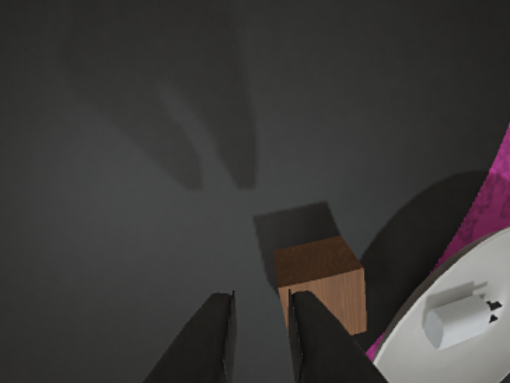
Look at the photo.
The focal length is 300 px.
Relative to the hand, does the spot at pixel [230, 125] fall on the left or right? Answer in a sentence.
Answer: In this image, the spot at pixel [230, 125] sits on the gripper's left.
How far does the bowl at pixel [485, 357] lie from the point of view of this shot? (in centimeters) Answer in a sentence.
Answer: The bowl lies at roughly 16.6 centimeters from the camera.
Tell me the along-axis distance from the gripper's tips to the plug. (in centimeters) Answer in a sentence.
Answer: The approach-axis offset between the TCP and the plug is 4.1 centimeters.
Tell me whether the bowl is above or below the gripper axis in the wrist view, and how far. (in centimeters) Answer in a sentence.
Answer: To line the gripper up with the bowl in its own frame, it must move 12.2 centimeters down.
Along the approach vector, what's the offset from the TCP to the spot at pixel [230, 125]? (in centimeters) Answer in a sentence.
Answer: In the gripper's forward direction, the gap from the tips to the spot at pixel [230, 125] measures 6.7 centimeters.
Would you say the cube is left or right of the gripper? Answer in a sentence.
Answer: Relative to the gripper, the cube is on the right.
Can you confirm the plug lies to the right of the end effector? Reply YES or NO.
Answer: YES
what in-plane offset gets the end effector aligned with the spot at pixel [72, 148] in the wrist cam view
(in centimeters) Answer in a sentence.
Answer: To line the gripper up with the spot at pixel [72, 148], it should move 11.4 centimeters to the left and 5.3 centimeters up.
